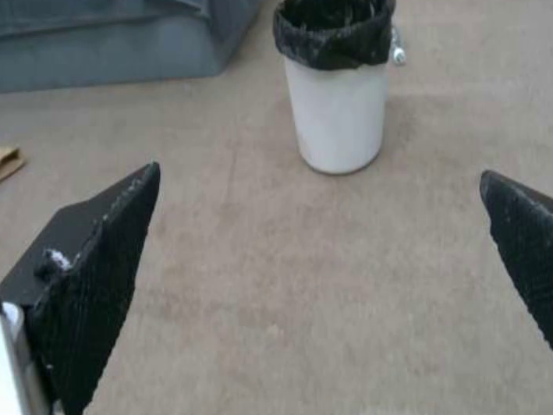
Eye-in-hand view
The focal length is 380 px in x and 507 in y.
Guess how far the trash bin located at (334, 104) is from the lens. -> 75.3 cm
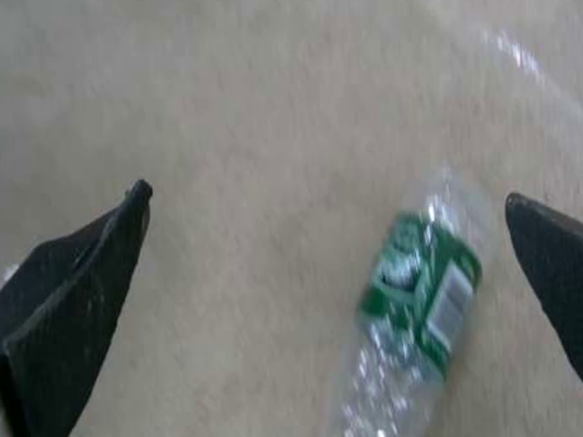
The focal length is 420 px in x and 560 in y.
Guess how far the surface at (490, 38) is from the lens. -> 30.6 cm
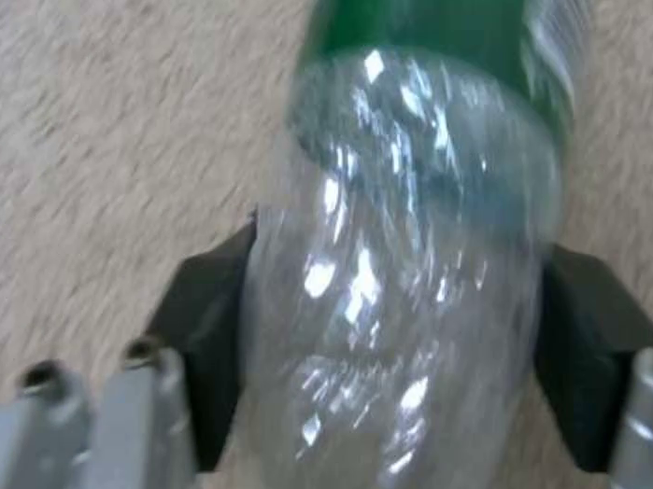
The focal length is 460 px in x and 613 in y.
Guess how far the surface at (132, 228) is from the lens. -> 14.9 cm
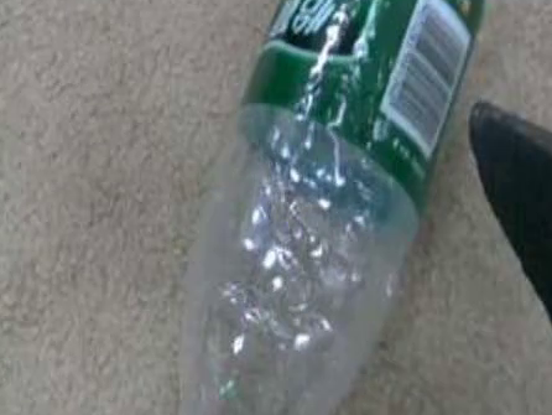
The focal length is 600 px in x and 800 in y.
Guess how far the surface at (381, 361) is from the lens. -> 17.4 cm
